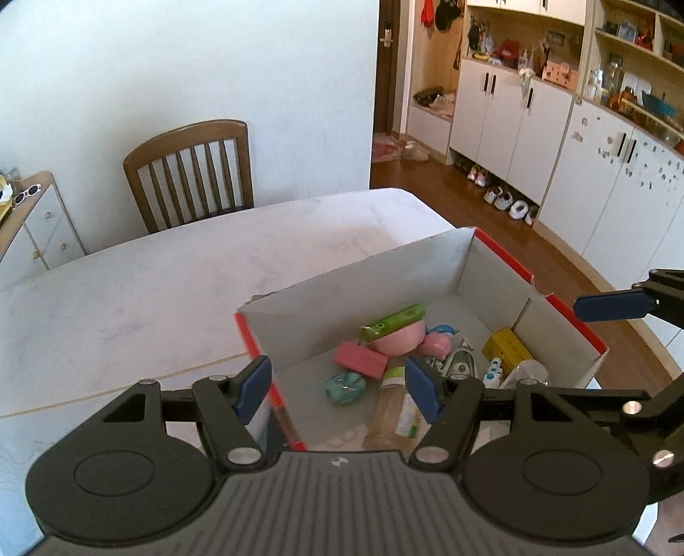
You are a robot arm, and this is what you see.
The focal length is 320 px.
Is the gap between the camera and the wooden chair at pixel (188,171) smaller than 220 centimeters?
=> Yep.
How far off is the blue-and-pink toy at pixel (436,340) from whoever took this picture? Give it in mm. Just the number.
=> 322
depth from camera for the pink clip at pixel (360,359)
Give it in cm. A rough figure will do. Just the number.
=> 31
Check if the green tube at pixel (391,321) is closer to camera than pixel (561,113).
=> Yep.
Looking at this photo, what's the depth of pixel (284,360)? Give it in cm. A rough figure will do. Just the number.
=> 32
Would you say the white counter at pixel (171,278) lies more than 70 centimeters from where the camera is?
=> Nope.
